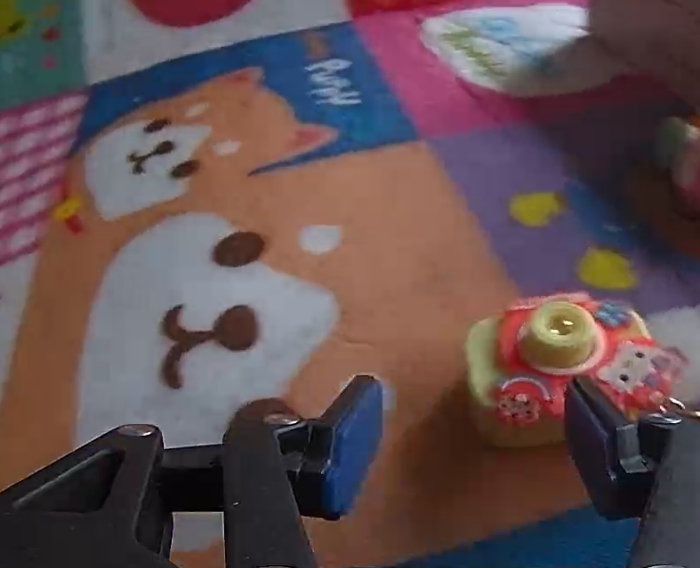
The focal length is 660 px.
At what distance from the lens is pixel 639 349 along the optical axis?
6.53 inches

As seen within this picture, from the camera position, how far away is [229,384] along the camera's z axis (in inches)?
8.48

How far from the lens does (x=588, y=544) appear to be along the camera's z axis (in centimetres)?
15.7

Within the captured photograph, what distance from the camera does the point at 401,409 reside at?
0.20 m

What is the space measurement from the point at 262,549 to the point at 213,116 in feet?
1.06

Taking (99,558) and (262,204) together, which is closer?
(99,558)

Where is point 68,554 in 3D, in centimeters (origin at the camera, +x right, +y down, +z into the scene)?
(-3.3, 3.1, 6.7)

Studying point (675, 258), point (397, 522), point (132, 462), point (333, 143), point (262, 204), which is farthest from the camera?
point (333, 143)

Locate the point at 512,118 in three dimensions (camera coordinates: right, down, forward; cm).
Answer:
(8.1, -8.3, 32.2)

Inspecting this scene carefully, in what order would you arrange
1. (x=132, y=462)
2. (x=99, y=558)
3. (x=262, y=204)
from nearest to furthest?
(x=99, y=558) → (x=132, y=462) → (x=262, y=204)

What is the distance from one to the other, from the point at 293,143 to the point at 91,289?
12.4 cm

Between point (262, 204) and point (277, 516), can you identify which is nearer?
point (277, 516)

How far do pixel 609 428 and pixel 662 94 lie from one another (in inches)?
11.19

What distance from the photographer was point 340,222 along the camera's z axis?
273mm

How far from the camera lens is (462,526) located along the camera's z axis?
168mm

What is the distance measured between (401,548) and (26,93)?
1.419ft

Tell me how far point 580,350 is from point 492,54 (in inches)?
10.84

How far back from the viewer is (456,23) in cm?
43.3

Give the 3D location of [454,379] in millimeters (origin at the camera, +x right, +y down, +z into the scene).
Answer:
(32, 30, 205)

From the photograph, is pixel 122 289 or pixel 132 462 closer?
pixel 132 462

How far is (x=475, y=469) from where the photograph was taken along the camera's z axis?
180 millimetres

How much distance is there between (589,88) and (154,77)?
287 mm

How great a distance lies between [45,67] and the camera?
448 mm
